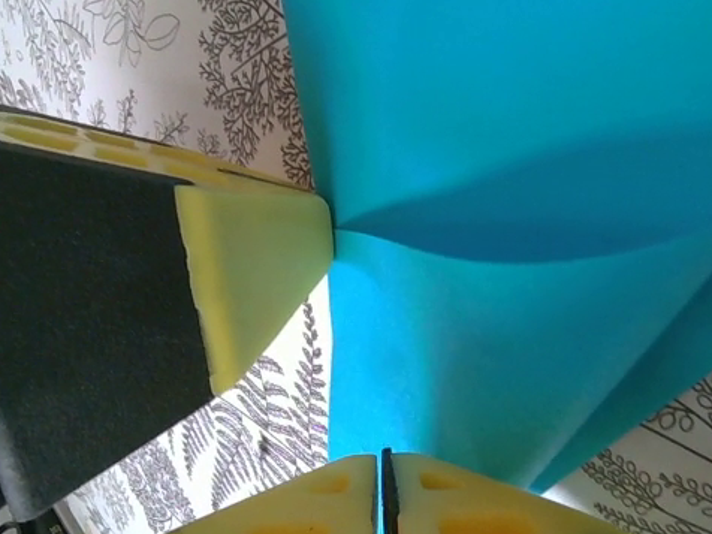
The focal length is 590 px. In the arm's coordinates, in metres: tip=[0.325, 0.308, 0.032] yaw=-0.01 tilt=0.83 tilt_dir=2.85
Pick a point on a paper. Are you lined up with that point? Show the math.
Paper: at (567, 123)
Spot straight below the gripper: (446, 442)
Offset right in the picture ≈ 0.019 m
Offset up in the picture ≈ 0.055 m
Picture right, in the arm's axes = (cos(yaw), sin(yaw)) = (cos(-0.01), sin(-0.01)) = (1.000, -0.010)
Picture up, in the arm's axes = (-sin(yaw), cos(yaw)) = (0.010, 1.000)
Move = offset right * picture right + offset up * picture up = 0.019 * (1.000, -0.010) + 0.055 * (0.010, 1.000) = (0.020, 0.055) m
Goal = tip + move = (0.325, 0.308) + (0.020, 0.055) = (0.345, 0.363) m
Distance to move = sqrt(0.020^2 + 0.055^2) = 0.059 m
Lined up (within 0.02 m)? 0.059 >= 0.02, so no
